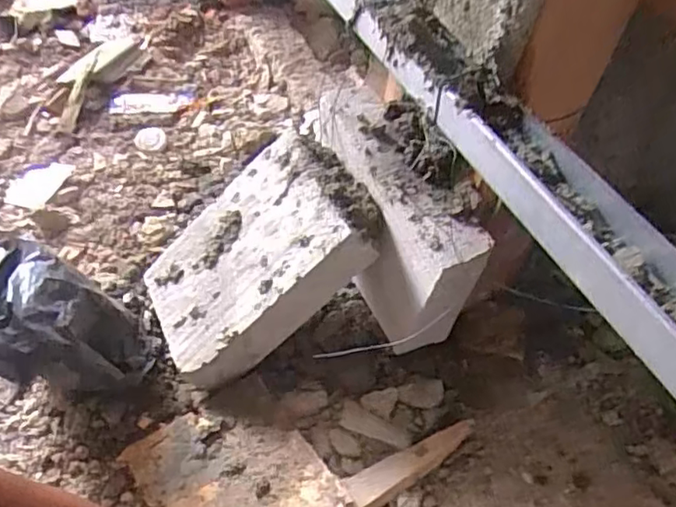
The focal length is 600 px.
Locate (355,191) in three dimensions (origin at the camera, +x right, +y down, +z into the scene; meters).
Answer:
(0.020, -0.073, 0.706)

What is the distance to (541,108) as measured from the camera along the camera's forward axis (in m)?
0.593

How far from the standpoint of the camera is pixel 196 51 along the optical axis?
1121mm

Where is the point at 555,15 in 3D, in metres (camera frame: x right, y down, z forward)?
(0.181, -0.199, 0.514)

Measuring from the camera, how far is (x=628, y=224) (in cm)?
50.1

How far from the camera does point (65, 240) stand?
88.3 centimetres

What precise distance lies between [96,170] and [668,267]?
827 millimetres

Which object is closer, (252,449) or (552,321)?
(252,449)

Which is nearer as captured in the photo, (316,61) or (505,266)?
(505,266)

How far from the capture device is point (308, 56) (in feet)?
3.806

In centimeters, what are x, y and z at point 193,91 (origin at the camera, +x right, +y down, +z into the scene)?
(-27.0, -30.3, 110.1)

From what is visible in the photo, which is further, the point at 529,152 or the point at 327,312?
the point at 327,312

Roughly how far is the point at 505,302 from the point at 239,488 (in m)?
0.404

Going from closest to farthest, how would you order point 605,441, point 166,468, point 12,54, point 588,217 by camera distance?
1. point 588,217
2. point 166,468
3. point 605,441
4. point 12,54

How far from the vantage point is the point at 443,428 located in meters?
0.718

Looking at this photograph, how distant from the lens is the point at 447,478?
70.4cm

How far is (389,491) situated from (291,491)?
110 millimetres

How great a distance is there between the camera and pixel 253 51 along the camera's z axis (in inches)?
45.33

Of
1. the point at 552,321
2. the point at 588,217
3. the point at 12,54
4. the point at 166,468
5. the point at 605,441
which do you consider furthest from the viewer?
the point at 12,54

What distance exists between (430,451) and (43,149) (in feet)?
2.585

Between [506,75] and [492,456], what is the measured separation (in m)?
0.432

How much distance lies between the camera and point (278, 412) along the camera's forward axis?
2.375 ft

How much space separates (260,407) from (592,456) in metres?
0.395
